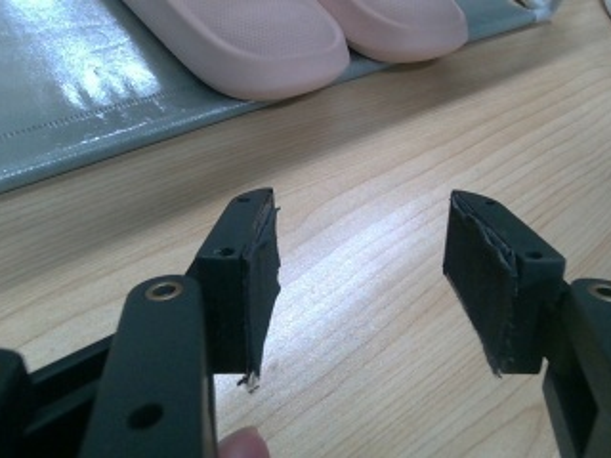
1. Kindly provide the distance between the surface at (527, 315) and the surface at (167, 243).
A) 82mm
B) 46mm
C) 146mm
C
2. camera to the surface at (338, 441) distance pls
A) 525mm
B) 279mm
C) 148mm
C
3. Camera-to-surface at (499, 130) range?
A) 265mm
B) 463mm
A
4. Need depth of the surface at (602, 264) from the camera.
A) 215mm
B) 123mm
A
